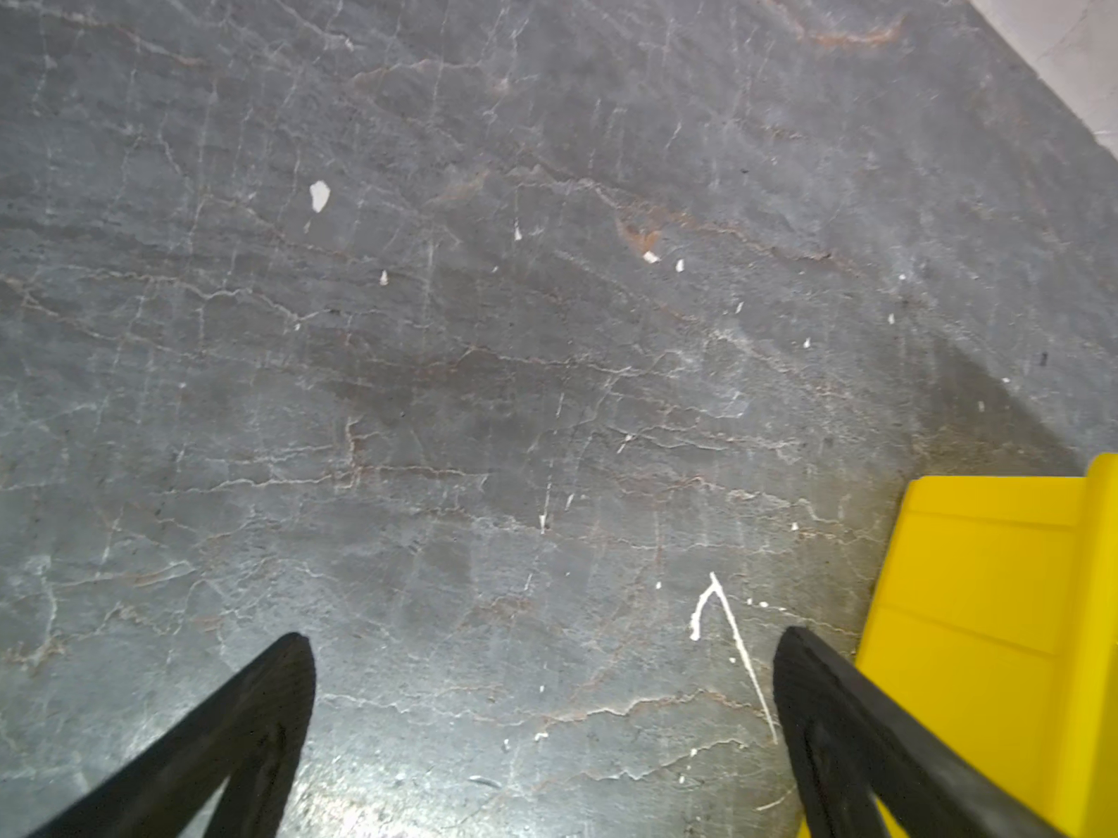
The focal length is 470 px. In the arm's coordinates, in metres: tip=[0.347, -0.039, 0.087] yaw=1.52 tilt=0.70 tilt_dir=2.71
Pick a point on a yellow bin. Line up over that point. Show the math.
Yellow bin: pixel (1042, 637)
Spot straight below the gripper: (477, 596)
Gap right in the picture ~ 0.174 m
Gap up in the picture ~ -0.011 m
Picture right, in the arm's axes = (cos(yaw), sin(yaw)) = (cos(1.52), sin(1.52)) = (0.051, 0.999)
Picture up, in the arm's axes = (-sin(yaw), cos(yaw)) = (-0.999, 0.051)
Move = gap right * picture right + gap up * picture up = 0.174 * (0.051, 0.999) + (-0.011) * (-0.999, 0.051) = (0.020, 0.173) m
Target = tip + move = (0.347, -0.039) + (0.020, 0.173) = (0.367, 0.134) m
Distance to move = sqrt(0.020**2 + 0.173**2) = 0.174 m
Lined up already (within 0.02 m)? 0.174 >= 0.02, so no
